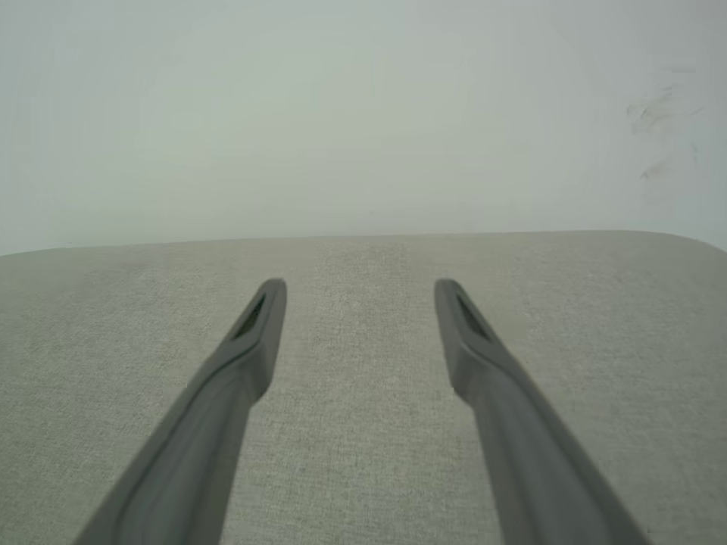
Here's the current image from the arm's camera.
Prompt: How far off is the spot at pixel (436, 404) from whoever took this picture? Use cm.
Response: Roughly 24.1 cm

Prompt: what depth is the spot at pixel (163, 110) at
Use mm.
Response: Roughly 618 mm

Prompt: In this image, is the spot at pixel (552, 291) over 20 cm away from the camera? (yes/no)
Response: Yes

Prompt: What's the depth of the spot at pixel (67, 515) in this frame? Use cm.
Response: Roughly 19.8 cm

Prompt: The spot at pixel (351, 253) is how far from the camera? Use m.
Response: Roughly 0.439 m

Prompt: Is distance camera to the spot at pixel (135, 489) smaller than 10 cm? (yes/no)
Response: Yes

